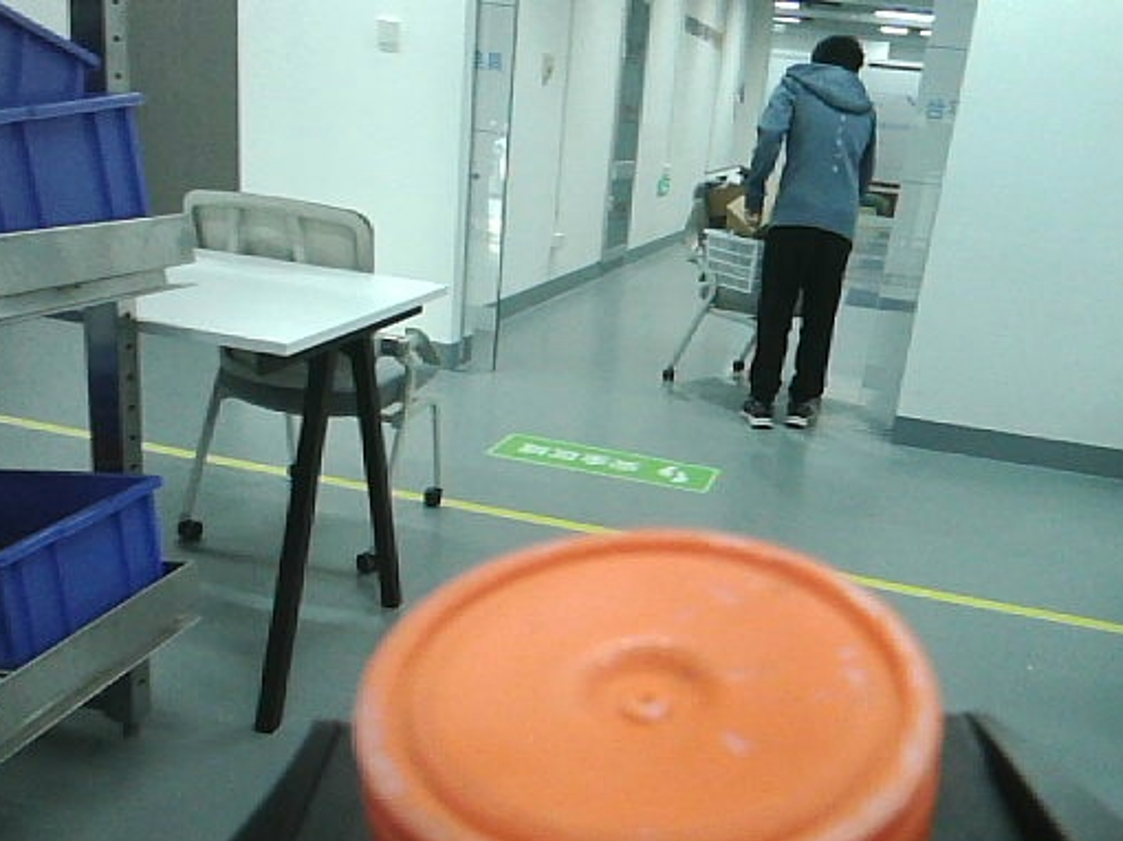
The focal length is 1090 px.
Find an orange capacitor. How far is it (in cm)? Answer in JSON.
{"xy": [650, 771], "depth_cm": 7.5}
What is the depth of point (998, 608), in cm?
285.8
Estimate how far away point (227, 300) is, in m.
1.96
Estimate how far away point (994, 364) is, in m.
4.09
